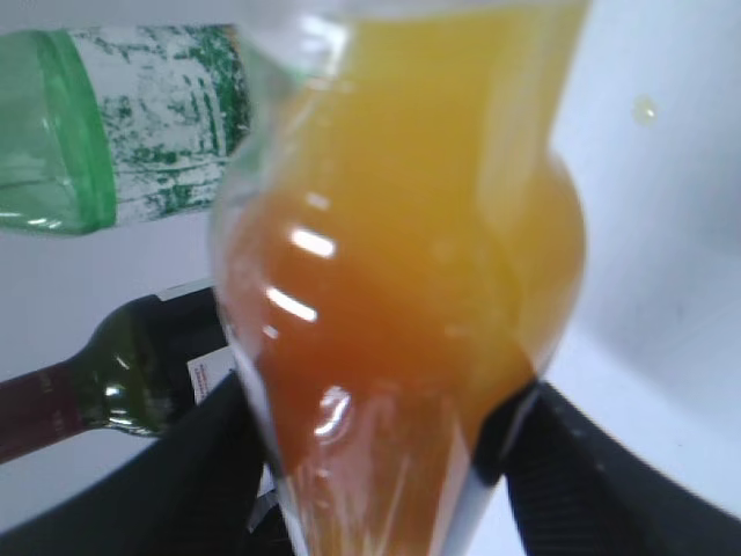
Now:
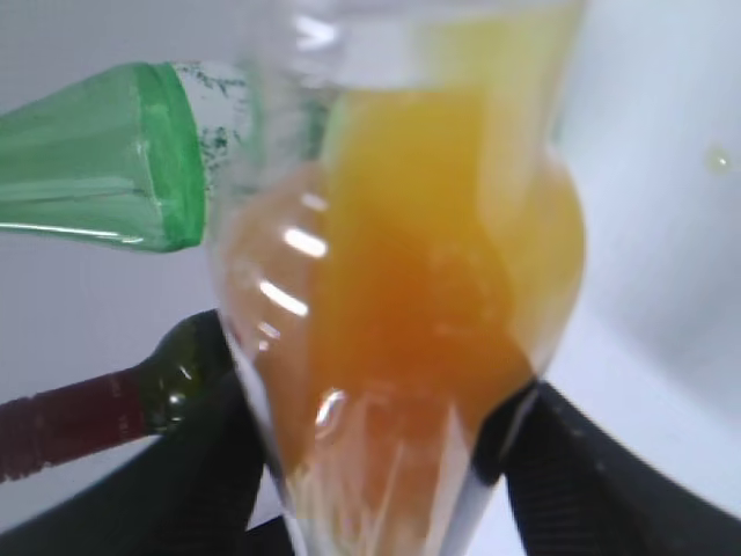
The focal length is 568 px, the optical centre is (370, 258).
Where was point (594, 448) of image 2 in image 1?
on the gripper
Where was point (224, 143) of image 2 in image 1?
[128, 112]
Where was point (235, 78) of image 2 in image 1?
[139, 43]
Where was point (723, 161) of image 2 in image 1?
[650, 112]
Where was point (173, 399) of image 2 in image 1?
[110, 391]
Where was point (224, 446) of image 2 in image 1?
on the gripper
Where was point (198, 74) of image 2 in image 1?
[97, 40]
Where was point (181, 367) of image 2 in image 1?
[117, 358]
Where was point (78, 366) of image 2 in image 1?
[24, 367]
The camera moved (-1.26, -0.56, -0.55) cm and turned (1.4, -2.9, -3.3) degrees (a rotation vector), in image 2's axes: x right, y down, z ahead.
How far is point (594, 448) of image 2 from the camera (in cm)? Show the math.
In image 1: it moves with the camera, so can't triangulate
Depth ~ 8.6 cm
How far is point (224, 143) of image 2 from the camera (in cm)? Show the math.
In image 1: (128, 112)
Lens distortion: small
With the camera's turn undone = (128, 112) rotated by (-1.4, 2.9, 3.3) degrees = (171, 117)
Parallax in x = 171 - 224 = -53 px
Pixels from centre = 171 - 370 = -199 px
Depth = (focal length * move right - pixels from centre * move ahead) / parallax = (568 * (-1.26) - (-199) * (-0.55)) / (-53) = (-715.68 - 109.45) / (-53) = -825.13 / (-53) = 15.6 cm
